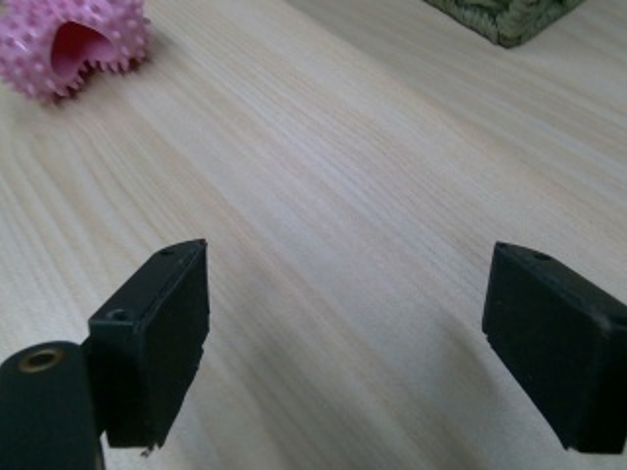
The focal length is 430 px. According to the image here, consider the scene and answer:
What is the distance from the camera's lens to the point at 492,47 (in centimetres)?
16.6

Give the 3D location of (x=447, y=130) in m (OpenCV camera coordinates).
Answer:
(0.047, -0.037, 0.149)

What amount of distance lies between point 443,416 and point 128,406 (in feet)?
0.254

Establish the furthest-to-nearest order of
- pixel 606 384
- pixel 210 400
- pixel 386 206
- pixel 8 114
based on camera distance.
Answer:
pixel 8 114
pixel 386 206
pixel 210 400
pixel 606 384

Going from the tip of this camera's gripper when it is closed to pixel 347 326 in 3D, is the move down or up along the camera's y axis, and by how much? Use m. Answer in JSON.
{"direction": "down", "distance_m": 0.019}

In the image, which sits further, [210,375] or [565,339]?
[210,375]

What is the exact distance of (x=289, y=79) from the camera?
0.165 meters

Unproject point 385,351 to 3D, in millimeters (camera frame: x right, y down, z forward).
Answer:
(19, 32, 116)

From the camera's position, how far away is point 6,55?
0.145m

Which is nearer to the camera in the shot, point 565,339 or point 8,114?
point 565,339

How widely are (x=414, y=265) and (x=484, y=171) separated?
42 millimetres

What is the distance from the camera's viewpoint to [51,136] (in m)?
0.158

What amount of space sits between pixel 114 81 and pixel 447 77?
131 millimetres

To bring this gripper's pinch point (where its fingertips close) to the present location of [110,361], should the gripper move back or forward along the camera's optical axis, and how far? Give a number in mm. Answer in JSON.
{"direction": "back", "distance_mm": 50}

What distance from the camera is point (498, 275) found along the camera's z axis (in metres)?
0.089

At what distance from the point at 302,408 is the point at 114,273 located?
7.1 cm

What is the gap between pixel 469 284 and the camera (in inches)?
4.85

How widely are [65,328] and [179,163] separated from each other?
64 mm

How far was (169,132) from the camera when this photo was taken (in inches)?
6.13

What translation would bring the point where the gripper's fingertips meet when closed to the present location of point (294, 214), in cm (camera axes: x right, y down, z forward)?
(-1.3, -1.3, 2.4)

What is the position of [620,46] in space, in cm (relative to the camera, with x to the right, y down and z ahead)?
(11.6, -7.2, 16.3)

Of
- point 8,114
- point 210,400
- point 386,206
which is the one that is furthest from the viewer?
point 8,114

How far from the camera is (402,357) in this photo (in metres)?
0.115

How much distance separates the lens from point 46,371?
56mm

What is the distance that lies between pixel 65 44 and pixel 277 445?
159mm

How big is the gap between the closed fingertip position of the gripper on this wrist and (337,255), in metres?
0.017
